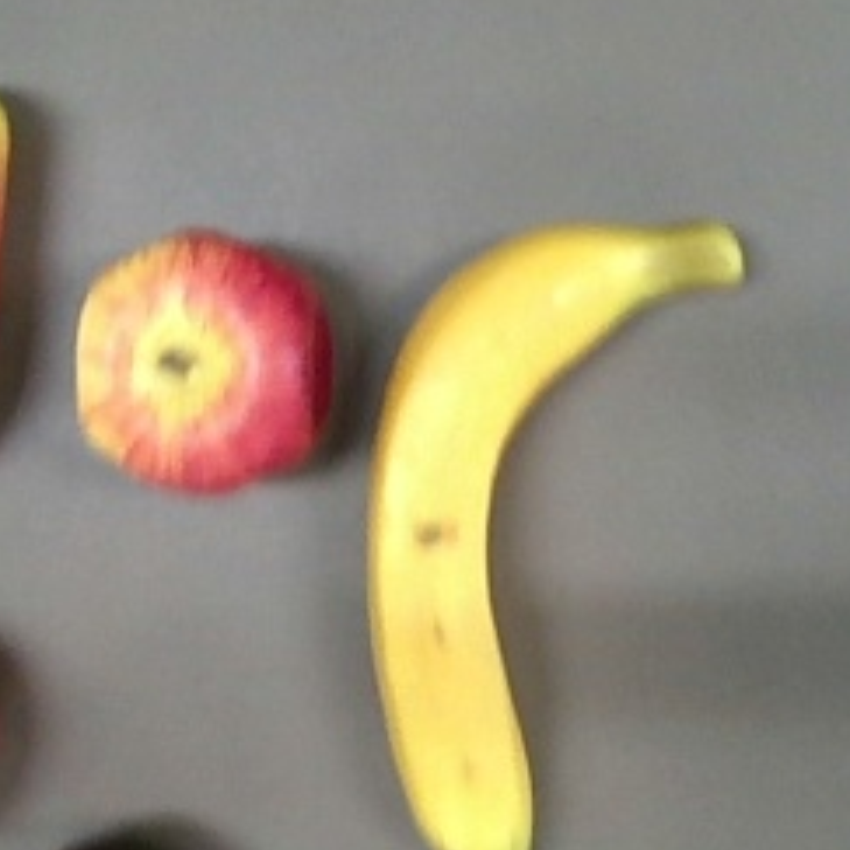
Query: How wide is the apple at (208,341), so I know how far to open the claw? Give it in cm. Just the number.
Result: 6.4
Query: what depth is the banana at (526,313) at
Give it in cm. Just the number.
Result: 35.4
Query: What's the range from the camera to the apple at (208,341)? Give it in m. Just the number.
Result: 0.340
